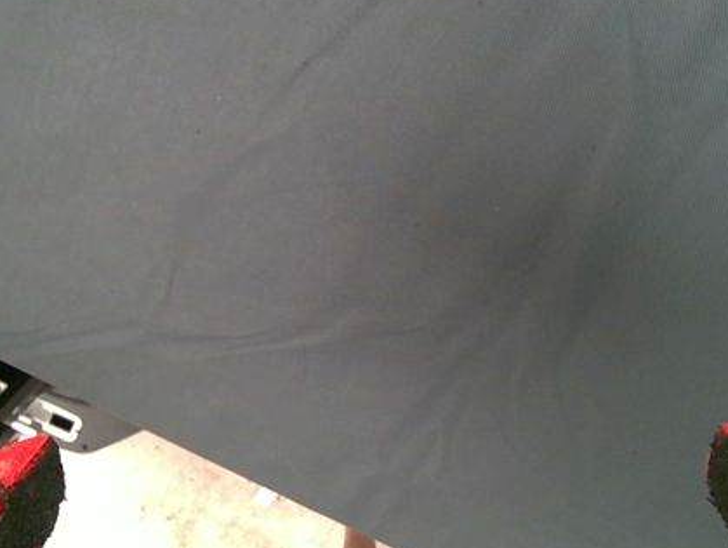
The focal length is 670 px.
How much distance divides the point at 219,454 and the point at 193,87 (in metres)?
0.20

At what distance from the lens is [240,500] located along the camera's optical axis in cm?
158.0

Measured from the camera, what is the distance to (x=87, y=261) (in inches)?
12.55

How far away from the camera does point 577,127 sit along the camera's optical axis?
28.9 centimetres

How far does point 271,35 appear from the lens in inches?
10.76

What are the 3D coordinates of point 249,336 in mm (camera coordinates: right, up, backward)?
(-59, -32, -337)

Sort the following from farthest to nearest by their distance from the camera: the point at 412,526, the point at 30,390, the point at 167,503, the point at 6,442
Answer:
the point at 167,503 > the point at 30,390 > the point at 6,442 > the point at 412,526

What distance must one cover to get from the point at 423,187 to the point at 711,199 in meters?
0.13

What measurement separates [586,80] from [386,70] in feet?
0.27

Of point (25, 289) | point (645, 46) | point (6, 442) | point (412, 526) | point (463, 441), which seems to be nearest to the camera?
point (645, 46)

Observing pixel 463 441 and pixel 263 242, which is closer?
pixel 263 242

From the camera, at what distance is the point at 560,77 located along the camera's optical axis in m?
0.28

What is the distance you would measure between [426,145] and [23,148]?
0.594 feet

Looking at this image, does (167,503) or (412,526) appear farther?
(167,503)

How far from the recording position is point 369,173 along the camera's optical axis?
299 mm

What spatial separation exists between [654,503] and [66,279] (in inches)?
13.34

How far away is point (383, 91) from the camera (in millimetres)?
283

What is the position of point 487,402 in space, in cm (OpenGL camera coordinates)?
(6.4, -6.7, -35.1)

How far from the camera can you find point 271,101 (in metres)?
0.28

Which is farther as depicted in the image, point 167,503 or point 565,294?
point 167,503

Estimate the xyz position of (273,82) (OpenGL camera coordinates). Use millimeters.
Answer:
(-39, 81, -282)

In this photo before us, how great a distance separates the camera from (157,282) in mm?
324

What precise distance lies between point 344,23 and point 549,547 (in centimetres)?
31.3
